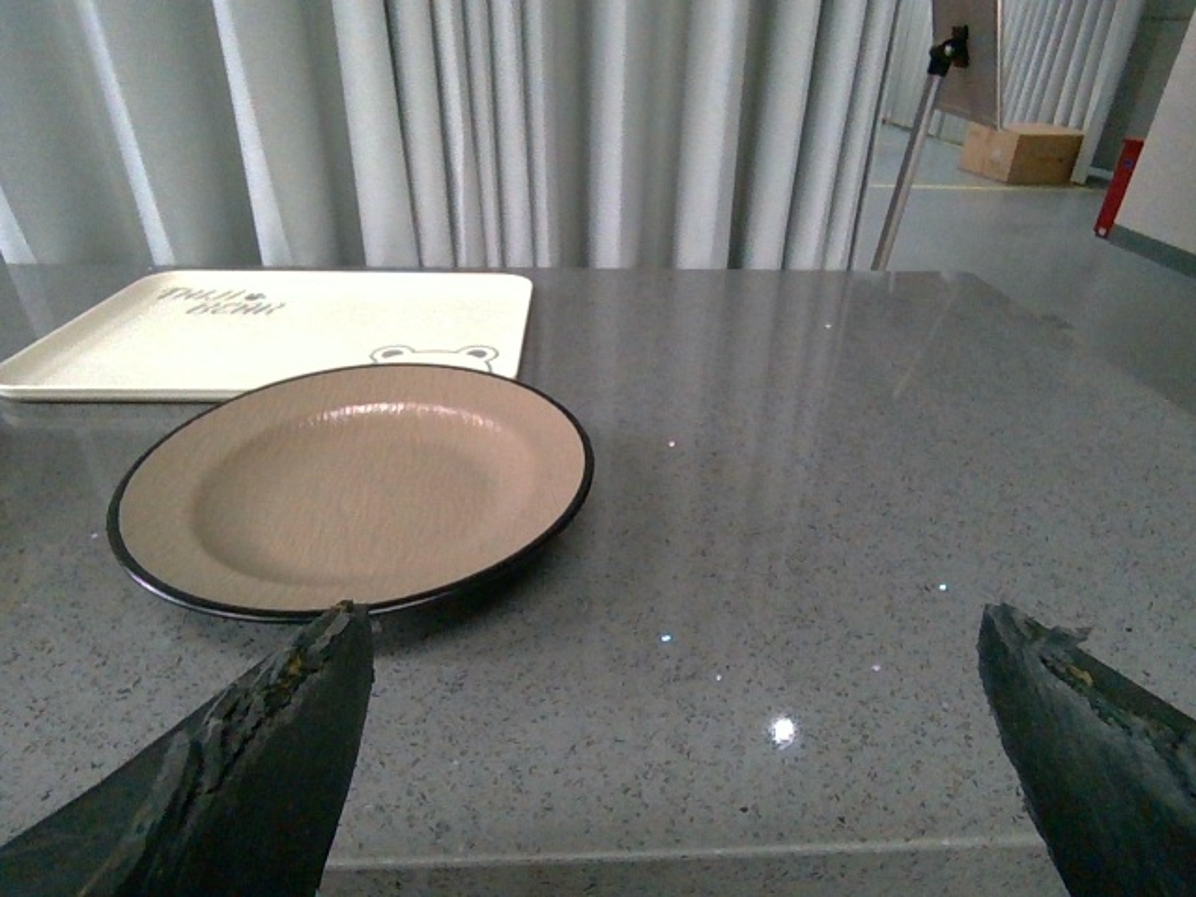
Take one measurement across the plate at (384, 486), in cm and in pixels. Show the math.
Real size ~ 22.0 cm
Edges: (109, 513), (591, 468)
Size in the image = sqrt((591 - 109)**2 + (513 - 468)**2) = 484 px
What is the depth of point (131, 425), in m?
0.494
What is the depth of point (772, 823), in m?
0.256
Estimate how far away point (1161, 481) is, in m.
0.450
